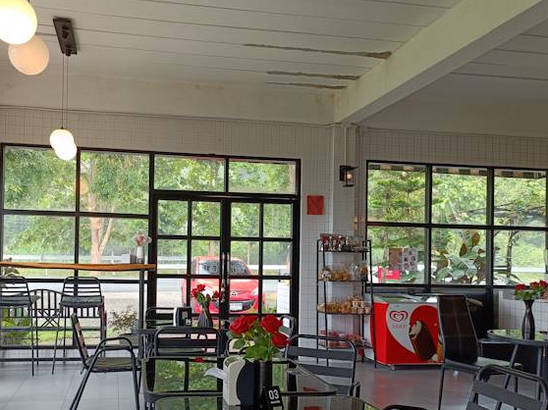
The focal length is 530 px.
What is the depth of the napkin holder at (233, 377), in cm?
175.1
